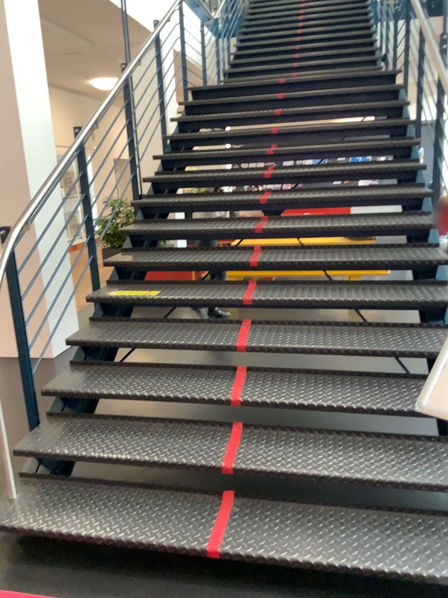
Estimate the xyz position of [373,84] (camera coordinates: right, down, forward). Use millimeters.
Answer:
(1366, -1892, 4496)

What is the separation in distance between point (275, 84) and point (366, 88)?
0.88m

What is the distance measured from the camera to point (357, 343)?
2.53 metres

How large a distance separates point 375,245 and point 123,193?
6.29 ft

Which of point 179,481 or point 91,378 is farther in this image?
point 91,378

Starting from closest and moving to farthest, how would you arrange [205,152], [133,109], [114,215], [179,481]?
[179,481]
[114,215]
[133,109]
[205,152]

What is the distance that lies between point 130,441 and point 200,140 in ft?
9.42

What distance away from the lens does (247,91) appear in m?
4.78

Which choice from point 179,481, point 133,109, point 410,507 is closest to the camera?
point 410,507

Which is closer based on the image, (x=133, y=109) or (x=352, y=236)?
(x=352, y=236)

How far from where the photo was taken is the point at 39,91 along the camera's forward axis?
4.14m

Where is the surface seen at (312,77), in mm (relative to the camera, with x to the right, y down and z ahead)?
(869, -2084, 4793)

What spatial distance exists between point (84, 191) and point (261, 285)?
1.26 meters

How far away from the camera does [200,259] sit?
330cm

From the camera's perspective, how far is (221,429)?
244 cm

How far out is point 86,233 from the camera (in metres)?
3.24

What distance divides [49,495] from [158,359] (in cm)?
88

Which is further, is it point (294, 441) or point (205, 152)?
point (205, 152)

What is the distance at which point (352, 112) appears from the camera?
4.34 meters

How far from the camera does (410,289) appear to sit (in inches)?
112

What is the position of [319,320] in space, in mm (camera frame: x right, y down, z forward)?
(537, 153, 2750)

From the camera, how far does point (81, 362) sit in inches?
114

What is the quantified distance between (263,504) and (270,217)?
1955mm
